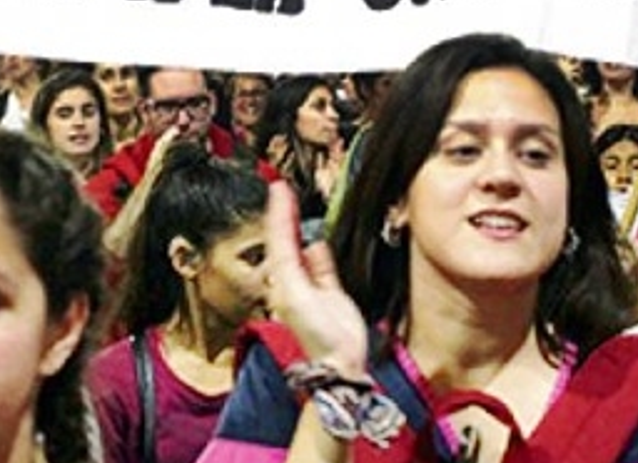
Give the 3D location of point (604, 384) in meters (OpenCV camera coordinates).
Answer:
(0.46, 0.25, 3.81)

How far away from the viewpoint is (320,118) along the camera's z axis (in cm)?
966

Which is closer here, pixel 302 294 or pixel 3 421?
pixel 3 421

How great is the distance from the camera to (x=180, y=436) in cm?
522

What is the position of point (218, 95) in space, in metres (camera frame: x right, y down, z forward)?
(-0.52, -0.70, 12.06)

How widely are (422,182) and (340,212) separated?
0.69ft

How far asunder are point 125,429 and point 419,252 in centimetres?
147

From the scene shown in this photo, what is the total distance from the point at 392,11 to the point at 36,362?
12.9 ft

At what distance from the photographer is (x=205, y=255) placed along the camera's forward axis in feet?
19.2

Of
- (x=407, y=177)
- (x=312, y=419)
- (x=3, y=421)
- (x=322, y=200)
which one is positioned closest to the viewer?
(x=3, y=421)

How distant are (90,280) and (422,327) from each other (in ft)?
3.30

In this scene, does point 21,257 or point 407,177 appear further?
point 407,177

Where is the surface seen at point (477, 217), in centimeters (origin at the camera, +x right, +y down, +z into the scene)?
(26, -2, 389)

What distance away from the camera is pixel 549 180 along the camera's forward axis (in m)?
3.95

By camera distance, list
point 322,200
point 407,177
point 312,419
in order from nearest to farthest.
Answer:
1. point 312,419
2. point 407,177
3. point 322,200

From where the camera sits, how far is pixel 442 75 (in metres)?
4.03

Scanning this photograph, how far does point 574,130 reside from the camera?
406 cm

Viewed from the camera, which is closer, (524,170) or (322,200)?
(524,170)

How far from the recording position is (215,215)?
5887 millimetres

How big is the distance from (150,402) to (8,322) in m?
2.47

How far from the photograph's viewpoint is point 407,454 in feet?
11.8

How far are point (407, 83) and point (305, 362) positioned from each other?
81cm

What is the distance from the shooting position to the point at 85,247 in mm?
3055
